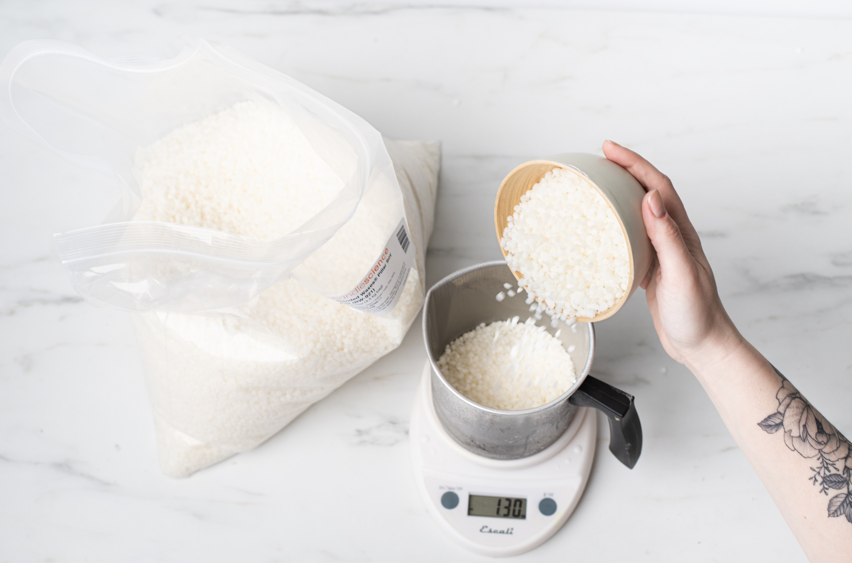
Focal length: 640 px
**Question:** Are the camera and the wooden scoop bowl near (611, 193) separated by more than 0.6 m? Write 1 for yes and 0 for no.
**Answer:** 0

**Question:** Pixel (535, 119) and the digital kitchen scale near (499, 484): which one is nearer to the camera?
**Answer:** digital kitchen scale near (499, 484)

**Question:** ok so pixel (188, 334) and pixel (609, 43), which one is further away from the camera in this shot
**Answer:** pixel (609, 43)

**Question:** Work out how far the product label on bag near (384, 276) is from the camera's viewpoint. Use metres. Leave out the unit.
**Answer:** 0.466

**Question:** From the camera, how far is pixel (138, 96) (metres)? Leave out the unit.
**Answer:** 0.513

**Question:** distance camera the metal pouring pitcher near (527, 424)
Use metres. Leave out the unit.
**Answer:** 0.485

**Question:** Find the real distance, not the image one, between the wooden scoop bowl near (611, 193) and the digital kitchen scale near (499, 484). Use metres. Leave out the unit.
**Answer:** 0.267

